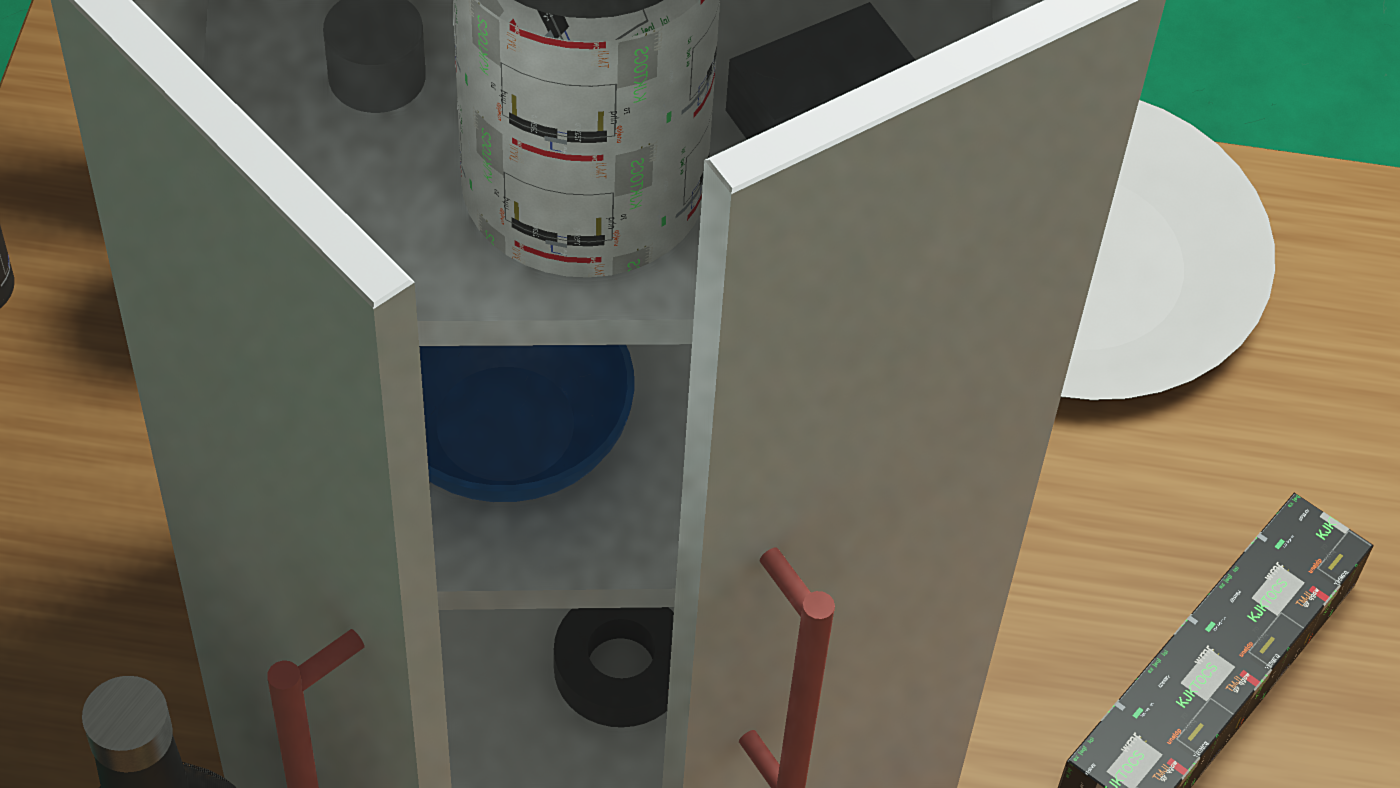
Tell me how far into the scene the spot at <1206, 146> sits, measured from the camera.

1522 mm

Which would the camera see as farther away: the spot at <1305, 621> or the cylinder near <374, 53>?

the spot at <1305, 621>

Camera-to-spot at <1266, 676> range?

1318 mm

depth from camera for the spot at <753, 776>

1121 mm

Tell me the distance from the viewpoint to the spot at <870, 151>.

804 mm

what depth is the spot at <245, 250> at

809 mm

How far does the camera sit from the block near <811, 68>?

1015 mm

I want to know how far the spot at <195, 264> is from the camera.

854 mm

